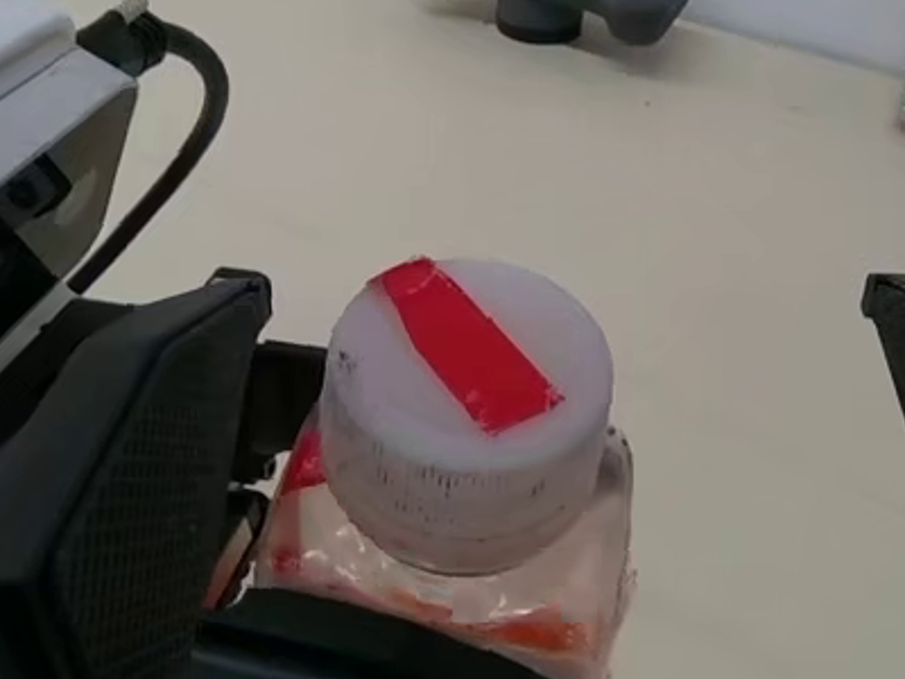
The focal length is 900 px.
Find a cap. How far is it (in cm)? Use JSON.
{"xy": [467, 399], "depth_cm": 10.8}
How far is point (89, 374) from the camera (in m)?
0.07
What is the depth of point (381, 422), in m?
0.11
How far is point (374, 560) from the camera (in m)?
0.12
